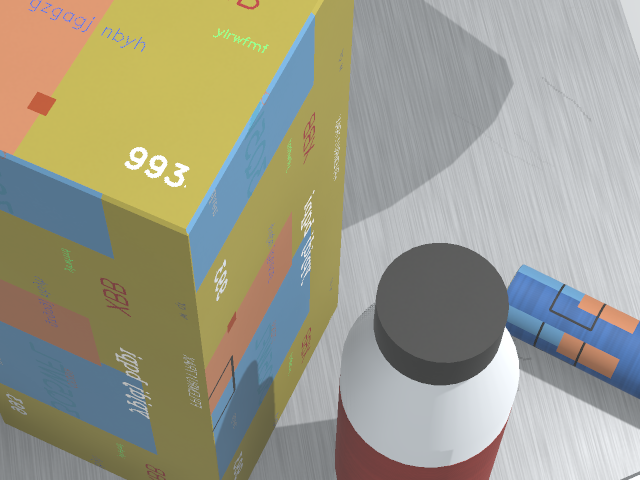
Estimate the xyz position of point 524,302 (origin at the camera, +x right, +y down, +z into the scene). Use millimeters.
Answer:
(60, 18, 472)

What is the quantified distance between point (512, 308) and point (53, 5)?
0.197 m

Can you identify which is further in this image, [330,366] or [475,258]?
[330,366]

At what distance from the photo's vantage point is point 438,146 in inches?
20.47

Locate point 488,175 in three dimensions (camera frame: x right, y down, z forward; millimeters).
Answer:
(54, -21, 515)

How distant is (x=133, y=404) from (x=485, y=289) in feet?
0.323

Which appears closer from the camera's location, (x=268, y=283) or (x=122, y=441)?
(x=268, y=283)

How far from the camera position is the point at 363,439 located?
0.396 metres

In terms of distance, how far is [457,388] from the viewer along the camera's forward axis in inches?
14.54

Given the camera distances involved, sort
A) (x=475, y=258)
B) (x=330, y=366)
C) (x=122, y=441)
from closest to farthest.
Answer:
(x=475, y=258) → (x=122, y=441) → (x=330, y=366)

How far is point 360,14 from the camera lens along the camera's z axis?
54.4cm

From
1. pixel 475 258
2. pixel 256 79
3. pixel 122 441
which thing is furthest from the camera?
pixel 122 441

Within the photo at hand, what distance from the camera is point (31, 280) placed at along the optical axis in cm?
36.0

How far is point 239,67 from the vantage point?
12.55 inches

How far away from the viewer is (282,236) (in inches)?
14.94

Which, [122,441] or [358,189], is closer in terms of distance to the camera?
[122,441]

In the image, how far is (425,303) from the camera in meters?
0.360

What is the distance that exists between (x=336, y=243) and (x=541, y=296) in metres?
0.067

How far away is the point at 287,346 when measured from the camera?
441 millimetres

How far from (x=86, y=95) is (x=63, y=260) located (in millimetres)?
43

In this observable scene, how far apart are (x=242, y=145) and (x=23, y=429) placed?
7.37 inches

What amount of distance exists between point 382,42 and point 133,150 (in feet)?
0.791

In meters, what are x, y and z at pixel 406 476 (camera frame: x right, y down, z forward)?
(0.022, 0.059, 0.401)
